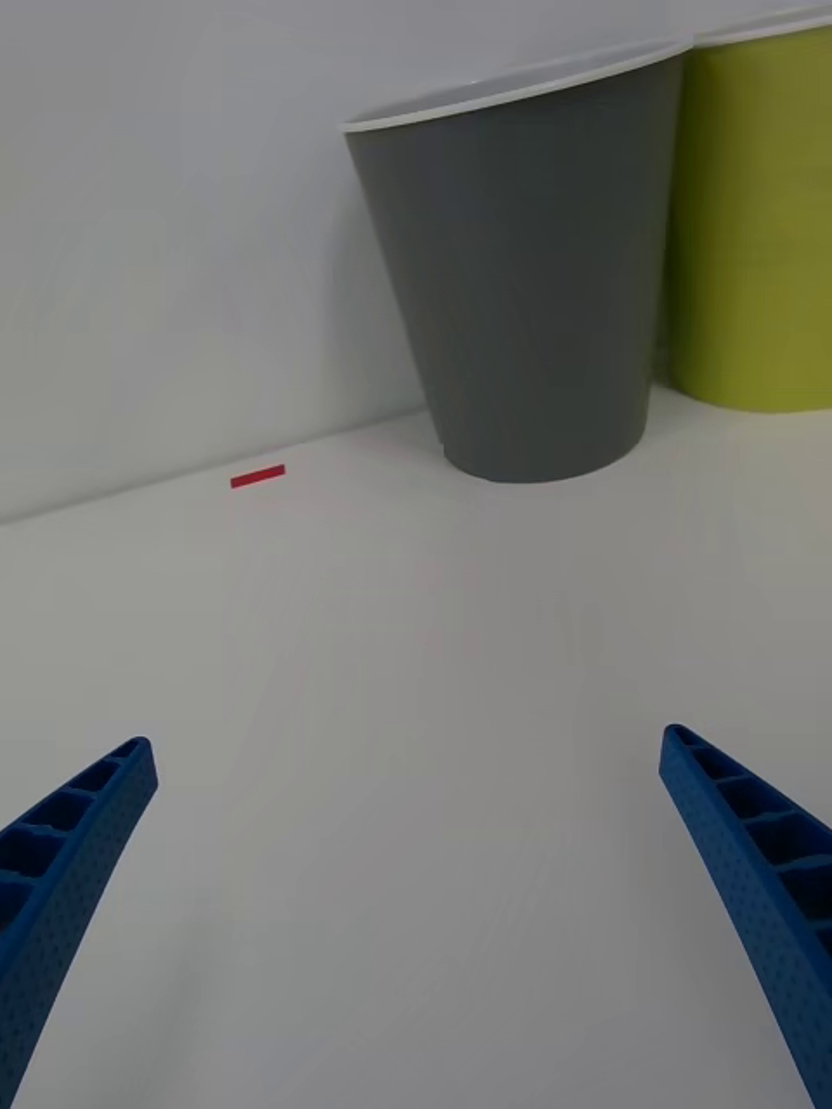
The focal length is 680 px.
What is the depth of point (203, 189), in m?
0.475
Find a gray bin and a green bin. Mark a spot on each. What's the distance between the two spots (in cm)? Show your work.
Gray bin: at (529, 293), depth ≈ 38.8 cm
Green bin: at (763, 226), depth ≈ 41.6 cm
Difference in the image plane ≈ 15.9 cm
Depth difference = 41.6 - 38.8 = 2.8 cm
Distance = sqrt(difference in the image plane^2 + depth difference^2) = sqrt(15.9^2 + 2.8^2) = 16.1 cm
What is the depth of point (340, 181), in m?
0.491
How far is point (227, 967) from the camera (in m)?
0.242
